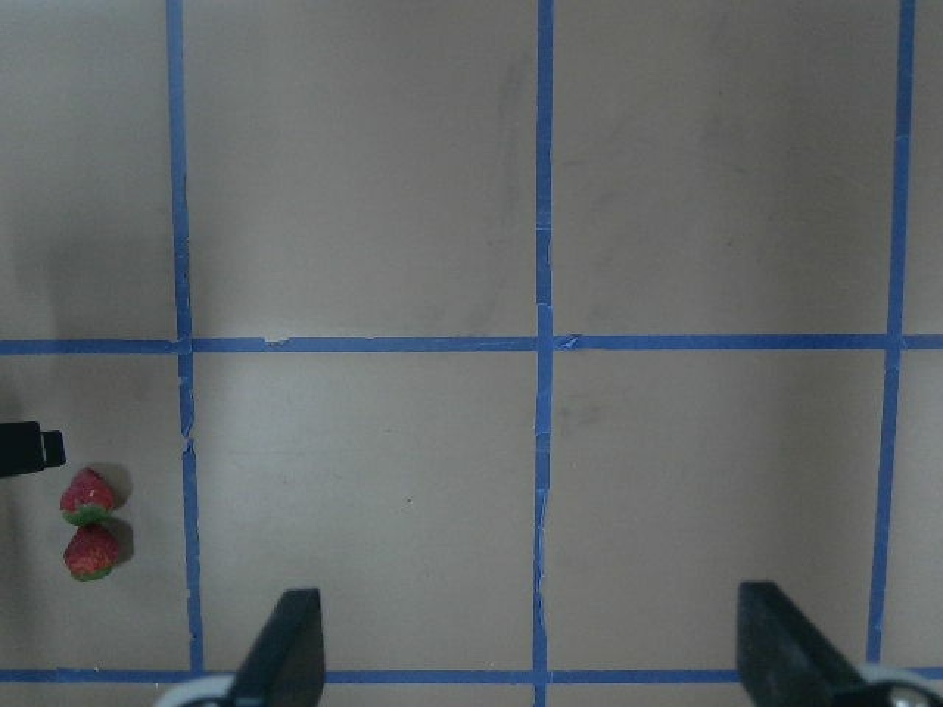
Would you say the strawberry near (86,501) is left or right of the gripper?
left

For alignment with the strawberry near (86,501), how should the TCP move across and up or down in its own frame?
left by 27.0 cm, then down by 6.8 cm

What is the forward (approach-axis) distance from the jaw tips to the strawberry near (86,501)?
27.9 cm

